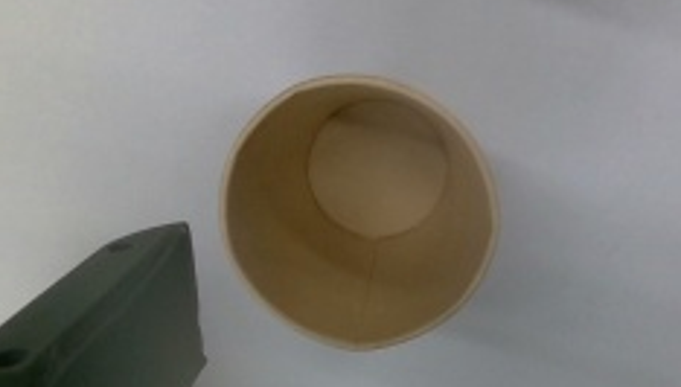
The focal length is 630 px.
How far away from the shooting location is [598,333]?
0.248 meters

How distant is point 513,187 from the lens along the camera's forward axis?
24.0 cm

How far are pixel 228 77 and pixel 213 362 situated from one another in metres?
0.118

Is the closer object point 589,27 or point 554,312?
point 589,27

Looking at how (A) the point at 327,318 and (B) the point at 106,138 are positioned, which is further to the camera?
(B) the point at 106,138

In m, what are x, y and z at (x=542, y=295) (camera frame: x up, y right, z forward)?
(-0.041, 0.082, 0.248)

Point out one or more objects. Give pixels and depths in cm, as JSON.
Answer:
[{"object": "cup", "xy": [359, 210], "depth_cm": 24.5}]

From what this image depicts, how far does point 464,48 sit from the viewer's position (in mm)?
232

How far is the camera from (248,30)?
241 millimetres

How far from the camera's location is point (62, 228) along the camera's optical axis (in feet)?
0.875

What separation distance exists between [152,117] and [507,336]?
165mm

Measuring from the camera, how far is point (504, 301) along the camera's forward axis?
0.820ft

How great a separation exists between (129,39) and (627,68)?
186mm

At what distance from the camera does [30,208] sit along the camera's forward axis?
0.267 meters

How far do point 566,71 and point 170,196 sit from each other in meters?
0.160

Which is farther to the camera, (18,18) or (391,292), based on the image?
(18,18)

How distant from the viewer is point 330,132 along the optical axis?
241 mm

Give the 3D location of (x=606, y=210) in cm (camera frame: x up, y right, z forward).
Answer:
(-0.7, 10.5, 23.7)
